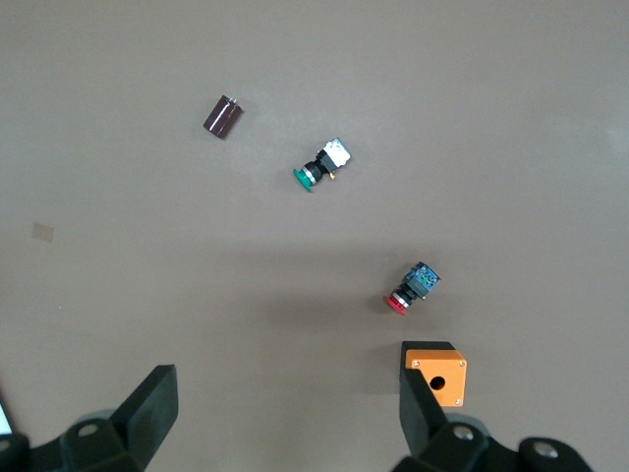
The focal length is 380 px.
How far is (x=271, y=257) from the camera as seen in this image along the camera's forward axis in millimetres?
567

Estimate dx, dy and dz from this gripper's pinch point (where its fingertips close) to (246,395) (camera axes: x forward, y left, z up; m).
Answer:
(0.436, 0.101, -0.191)

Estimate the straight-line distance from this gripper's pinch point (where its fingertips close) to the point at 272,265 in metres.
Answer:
0.409

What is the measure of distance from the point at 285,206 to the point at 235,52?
0.223 meters

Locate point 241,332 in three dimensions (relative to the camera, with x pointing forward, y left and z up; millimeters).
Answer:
(584, 116, -146)

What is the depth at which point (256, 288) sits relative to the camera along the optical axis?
1.883 feet

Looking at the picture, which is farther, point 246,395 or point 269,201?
point 246,395

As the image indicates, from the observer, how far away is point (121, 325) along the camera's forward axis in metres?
0.581

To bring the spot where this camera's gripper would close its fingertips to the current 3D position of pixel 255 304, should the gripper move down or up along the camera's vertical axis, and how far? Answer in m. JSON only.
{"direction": "down", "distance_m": 0.042}

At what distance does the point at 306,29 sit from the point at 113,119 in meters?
0.299

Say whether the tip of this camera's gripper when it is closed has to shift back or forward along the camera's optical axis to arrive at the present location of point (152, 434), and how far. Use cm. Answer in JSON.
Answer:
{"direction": "back", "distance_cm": 3.5}

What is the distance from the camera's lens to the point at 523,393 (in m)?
0.603

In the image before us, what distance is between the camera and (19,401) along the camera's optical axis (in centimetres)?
59.8

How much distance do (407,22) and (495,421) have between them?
0.623m

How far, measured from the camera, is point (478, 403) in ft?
1.985

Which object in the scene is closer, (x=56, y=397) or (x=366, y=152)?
(x=366, y=152)

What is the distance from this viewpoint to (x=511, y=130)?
0.541 metres

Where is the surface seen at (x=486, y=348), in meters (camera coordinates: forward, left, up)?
(0.591, -0.264, -0.174)

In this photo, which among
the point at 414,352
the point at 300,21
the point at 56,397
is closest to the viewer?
the point at 300,21

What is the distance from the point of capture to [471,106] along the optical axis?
1.757 ft

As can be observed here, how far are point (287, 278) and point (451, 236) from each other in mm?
252

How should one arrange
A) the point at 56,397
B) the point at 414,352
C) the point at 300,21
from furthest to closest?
1. the point at 56,397
2. the point at 414,352
3. the point at 300,21

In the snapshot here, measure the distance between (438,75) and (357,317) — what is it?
0.369 m

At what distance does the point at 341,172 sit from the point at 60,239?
0.428m

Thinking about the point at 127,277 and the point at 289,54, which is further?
the point at 127,277

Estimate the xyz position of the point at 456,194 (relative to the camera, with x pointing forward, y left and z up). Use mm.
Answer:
(554, -204, 63)

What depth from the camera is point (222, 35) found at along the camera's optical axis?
51.9cm
